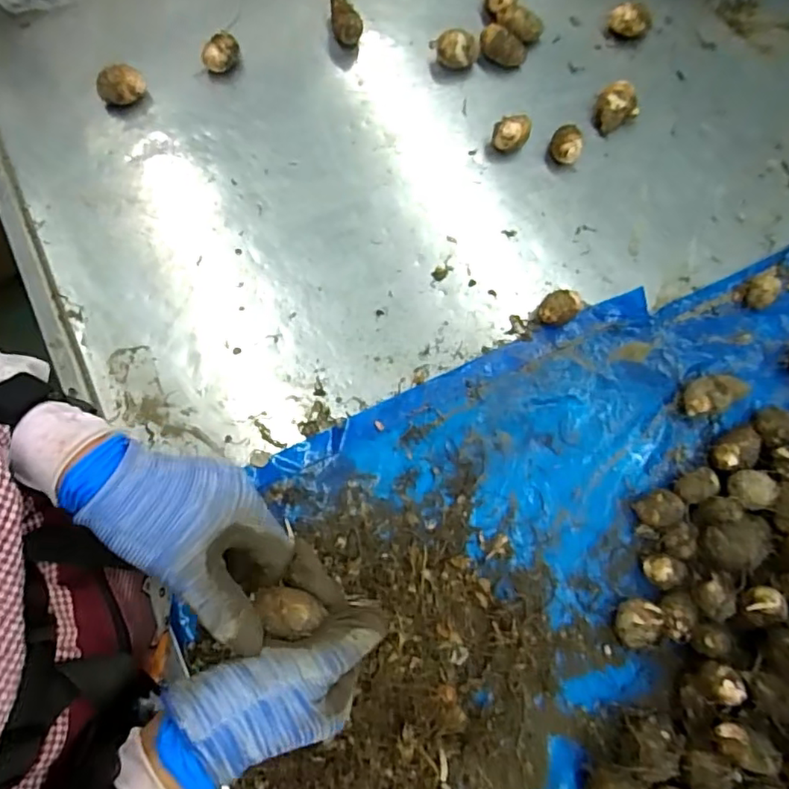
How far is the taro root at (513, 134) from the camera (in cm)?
63.1
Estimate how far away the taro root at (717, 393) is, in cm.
57.6
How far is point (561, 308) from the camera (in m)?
0.586
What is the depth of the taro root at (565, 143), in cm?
64.1
